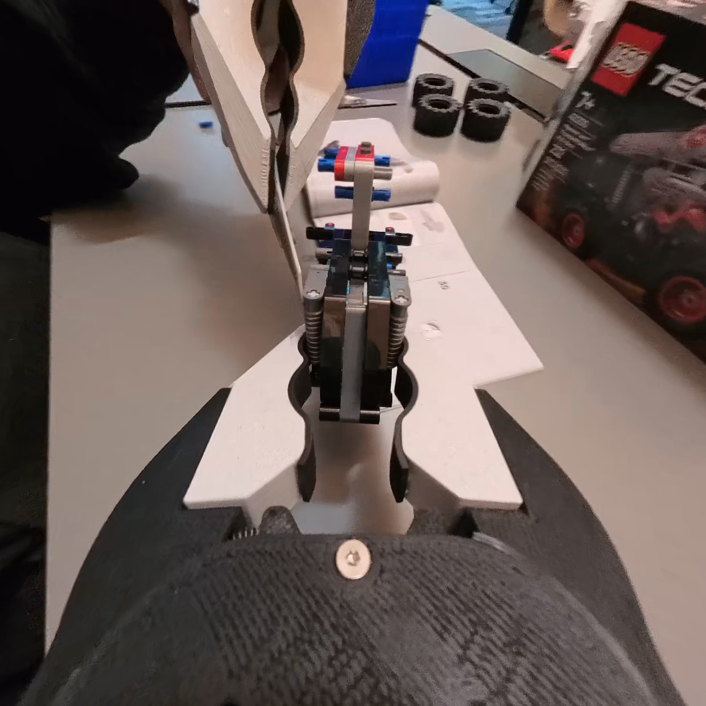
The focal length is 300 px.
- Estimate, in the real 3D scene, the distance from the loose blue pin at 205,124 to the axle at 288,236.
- 35.7 cm
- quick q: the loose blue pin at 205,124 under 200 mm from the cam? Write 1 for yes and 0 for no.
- 0
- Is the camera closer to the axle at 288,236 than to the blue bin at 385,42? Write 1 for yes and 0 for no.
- 1
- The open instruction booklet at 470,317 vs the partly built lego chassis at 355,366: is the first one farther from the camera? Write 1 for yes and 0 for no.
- 1
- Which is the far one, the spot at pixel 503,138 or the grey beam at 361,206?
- the spot at pixel 503,138
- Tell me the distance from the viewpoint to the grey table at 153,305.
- 22.7 cm
